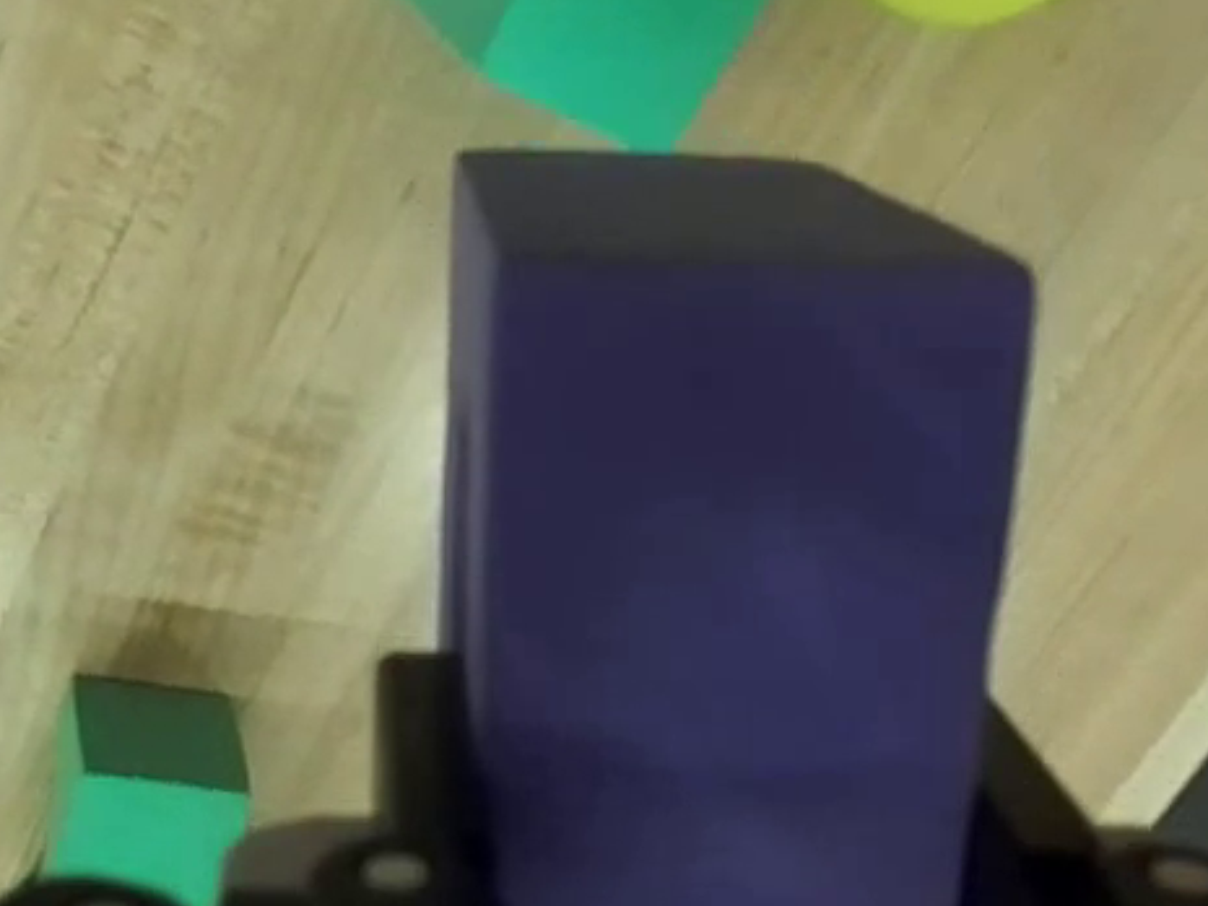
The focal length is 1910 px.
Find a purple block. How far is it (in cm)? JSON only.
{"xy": [736, 333], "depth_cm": 13.4}
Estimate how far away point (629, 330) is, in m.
0.13
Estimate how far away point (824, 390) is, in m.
0.14
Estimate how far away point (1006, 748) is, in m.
0.15
